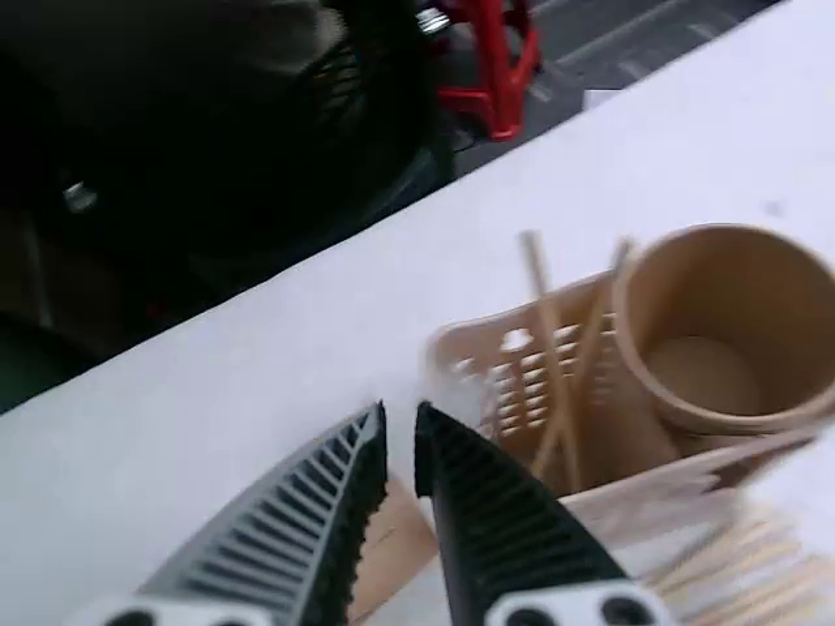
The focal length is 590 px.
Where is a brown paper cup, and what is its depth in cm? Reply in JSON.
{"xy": [726, 307], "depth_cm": 25.2}
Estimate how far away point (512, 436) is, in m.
0.313
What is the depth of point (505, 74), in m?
1.255
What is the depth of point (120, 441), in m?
0.409
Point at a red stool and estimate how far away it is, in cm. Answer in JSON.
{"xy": [497, 101], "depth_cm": 128.9}
